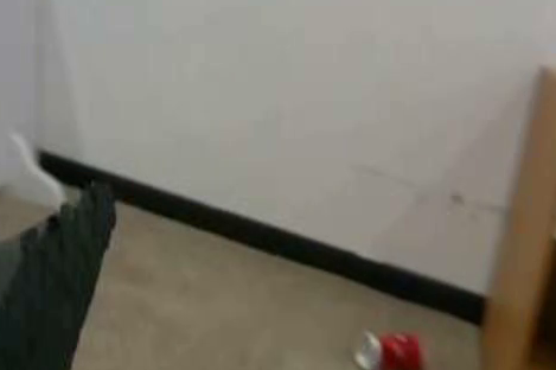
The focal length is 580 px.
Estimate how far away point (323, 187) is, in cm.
126.3
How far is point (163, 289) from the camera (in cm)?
110.8
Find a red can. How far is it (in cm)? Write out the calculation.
Pixel: (394, 351)
Endpoints: (355, 353), (421, 355)
Size in the image = sqrt((421 - 355)**2 + (355 - 353)**2) = 66 px
Real size ~ 12.0 cm
Depth = focal length * real size / size in the image = 580 * 12.0 / 66 = 105.5 cm
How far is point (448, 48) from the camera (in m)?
1.15
